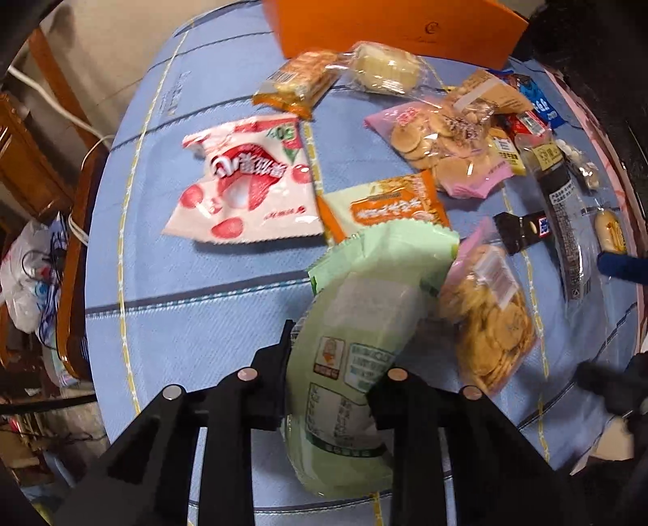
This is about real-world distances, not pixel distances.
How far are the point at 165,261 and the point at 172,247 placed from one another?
0.010m

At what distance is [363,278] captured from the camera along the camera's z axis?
85 mm

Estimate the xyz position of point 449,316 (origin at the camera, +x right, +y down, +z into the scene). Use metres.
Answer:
(0.072, 0.028, 0.125)

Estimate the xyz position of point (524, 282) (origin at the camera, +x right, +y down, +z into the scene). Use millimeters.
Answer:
(159, 13, 147)

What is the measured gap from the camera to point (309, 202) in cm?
13.9

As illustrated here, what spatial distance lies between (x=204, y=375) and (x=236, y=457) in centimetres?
10.2

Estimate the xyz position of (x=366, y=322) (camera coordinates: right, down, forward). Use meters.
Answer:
(0.014, 0.017, 0.076)

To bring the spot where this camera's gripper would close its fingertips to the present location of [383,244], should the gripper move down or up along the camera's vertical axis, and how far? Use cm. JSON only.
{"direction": "up", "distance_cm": 4.3}

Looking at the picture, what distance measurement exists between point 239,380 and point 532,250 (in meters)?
0.225

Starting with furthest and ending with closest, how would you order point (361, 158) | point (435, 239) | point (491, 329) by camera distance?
point (361, 158) → point (491, 329) → point (435, 239)

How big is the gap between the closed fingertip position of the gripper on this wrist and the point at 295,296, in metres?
0.026

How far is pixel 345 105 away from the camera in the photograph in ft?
0.582

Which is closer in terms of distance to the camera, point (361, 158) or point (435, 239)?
point (435, 239)

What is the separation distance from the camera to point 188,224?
120 millimetres

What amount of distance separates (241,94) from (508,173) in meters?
0.235

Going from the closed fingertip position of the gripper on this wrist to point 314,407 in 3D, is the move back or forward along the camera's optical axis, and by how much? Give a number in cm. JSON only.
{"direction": "back", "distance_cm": 5.7}

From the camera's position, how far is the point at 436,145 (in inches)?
5.80

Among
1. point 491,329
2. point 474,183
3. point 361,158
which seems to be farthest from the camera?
point 361,158

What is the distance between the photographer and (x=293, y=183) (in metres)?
0.142

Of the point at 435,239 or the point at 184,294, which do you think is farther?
the point at 184,294

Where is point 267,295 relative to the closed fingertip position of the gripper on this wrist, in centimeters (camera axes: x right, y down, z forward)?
(-3.1, -1.8, 1.2)

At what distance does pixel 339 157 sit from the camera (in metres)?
0.165

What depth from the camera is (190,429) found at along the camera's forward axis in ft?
0.199

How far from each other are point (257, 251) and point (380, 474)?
0.134 metres

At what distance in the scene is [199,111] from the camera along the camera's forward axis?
0.175 meters

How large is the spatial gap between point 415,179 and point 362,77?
98 mm

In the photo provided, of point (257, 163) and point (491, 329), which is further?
point (257, 163)
